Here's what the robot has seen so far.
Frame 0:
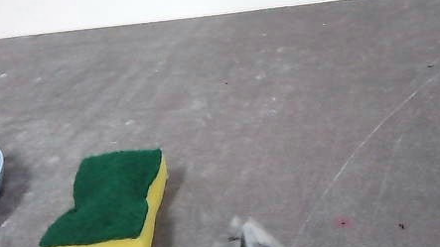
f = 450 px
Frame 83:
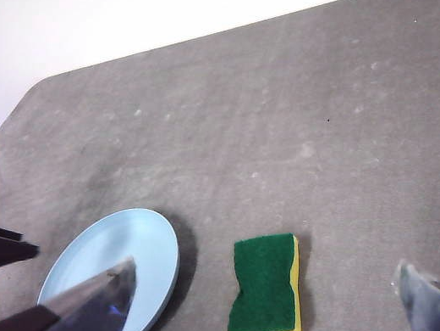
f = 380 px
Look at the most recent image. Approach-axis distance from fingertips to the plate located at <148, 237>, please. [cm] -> about 33.1 centimeters
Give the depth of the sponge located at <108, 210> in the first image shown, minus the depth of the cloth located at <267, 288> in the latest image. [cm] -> -6.0 centimeters
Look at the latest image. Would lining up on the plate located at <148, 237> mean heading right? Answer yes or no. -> no
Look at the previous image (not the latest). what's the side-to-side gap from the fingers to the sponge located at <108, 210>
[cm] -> 9.1 centimeters to the left
